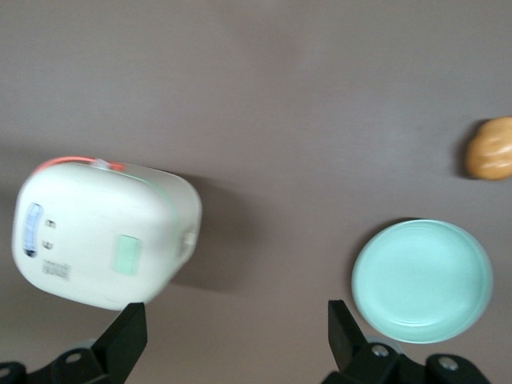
Figure out whether the plate at (422, 280) lies left or right of the hand.
Right
State the lateral offset of the cooker at (105, 232) with respect to the gripper tips.
163 mm left
if the hand moves 90 mm straight ahead, does it still fall short of the cooker at (105, 232)
(Y/N)
Y
